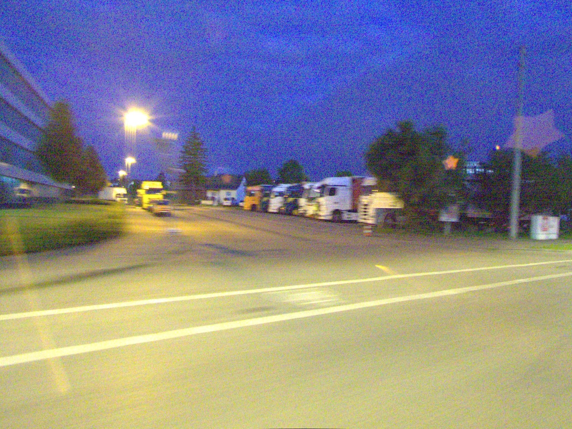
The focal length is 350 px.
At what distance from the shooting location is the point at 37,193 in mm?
47582

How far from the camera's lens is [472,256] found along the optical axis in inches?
488

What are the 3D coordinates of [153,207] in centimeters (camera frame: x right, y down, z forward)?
(-1318, -66, 3600)

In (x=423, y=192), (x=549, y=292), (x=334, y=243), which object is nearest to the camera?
(x=549, y=292)

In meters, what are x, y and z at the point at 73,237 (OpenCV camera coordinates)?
(-6.09, 0.64, 10.54)

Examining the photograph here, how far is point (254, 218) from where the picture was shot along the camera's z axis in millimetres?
33268

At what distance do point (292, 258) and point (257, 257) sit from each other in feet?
3.46

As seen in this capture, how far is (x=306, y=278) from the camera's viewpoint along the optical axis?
317 inches

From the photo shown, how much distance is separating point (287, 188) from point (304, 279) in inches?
1354

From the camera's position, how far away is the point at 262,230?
20.1m

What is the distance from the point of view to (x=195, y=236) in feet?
52.0

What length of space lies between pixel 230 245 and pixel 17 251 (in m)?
6.27

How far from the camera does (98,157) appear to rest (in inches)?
2386

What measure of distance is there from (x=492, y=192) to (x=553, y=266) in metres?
17.4

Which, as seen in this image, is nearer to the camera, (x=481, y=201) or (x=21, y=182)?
(x=481, y=201)

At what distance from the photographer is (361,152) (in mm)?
21081

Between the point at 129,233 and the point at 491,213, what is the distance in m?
26.3

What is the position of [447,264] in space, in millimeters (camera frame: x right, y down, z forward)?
(5037, 1481, 10687)

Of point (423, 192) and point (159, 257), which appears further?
point (423, 192)

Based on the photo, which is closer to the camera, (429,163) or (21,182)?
(429,163)

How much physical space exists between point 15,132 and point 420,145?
1645 inches

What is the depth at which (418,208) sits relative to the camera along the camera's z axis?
2130cm

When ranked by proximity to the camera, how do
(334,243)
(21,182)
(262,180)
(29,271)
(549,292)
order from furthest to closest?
(262,180), (21,182), (334,243), (29,271), (549,292)
